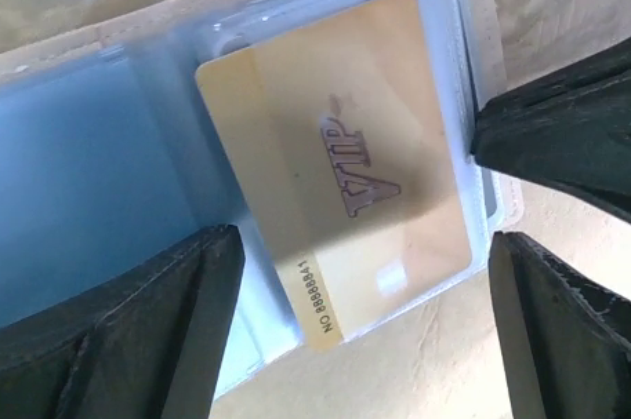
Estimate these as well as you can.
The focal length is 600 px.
Operator: If the robot picked up the gold credit card, would it need to carry it left or right to reach the card holder seen at [13, 174]?
Robot: left
Operator: Is the measured width of the gold credit card below 3 cm?
Robot: no
Operator: Which direction on screen, down or up, brings the card holder seen at [13, 174] to the gold credit card?
Robot: up
